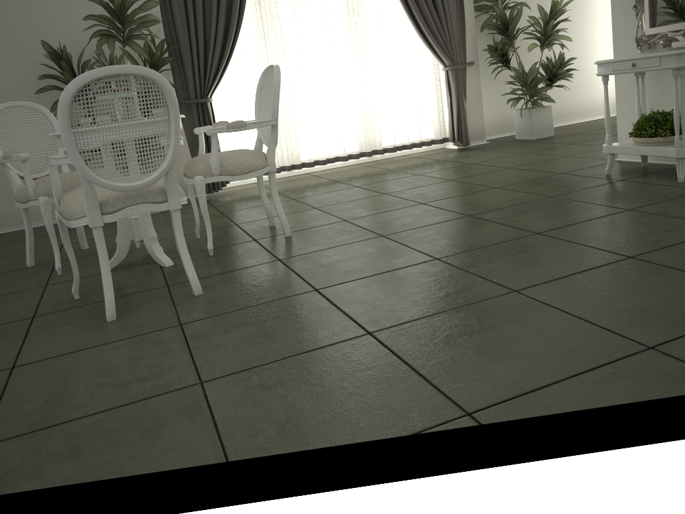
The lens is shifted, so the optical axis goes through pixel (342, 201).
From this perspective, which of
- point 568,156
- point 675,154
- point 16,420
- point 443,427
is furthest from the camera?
point 568,156

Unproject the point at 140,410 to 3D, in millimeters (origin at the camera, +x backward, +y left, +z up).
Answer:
(-1737, 595, -616)

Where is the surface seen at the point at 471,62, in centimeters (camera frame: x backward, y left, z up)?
(-678, -148, 159)

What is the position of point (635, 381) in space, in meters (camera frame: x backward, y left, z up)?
(-1.53, -0.76, -0.47)

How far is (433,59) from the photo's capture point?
21.8ft

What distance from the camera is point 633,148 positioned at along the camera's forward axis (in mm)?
3990

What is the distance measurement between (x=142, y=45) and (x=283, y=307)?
160 inches

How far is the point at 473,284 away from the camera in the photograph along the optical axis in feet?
7.87

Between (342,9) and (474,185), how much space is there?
2.75 meters

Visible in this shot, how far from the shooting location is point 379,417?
5.00 feet

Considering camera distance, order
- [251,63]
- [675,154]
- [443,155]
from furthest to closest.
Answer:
1. [443,155]
2. [251,63]
3. [675,154]

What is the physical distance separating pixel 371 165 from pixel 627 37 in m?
2.86

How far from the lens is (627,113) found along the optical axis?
460cm

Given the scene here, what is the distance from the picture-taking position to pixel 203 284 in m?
2.91

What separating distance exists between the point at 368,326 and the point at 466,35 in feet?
17.9

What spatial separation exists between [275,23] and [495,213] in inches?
137

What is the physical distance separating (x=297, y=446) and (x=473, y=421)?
0.44 m

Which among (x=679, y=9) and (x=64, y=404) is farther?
(x=679, y=9)

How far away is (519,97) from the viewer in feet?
22.4

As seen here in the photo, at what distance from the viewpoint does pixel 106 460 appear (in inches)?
59.1

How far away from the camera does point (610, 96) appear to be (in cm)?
811

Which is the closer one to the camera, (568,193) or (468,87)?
(568,193)

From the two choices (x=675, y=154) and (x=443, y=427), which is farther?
(x=675, y=154)
